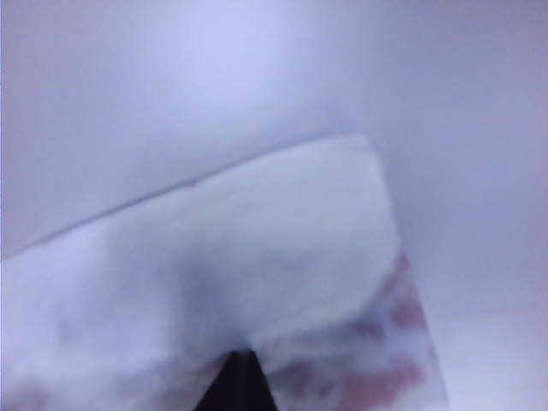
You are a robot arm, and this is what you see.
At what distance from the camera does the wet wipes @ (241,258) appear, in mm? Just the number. 103
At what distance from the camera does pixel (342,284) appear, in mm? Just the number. 105
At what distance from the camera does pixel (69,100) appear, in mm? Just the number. 93
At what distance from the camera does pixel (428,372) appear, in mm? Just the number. 112
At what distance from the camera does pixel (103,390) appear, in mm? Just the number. 107
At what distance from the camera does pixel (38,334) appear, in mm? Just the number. 104
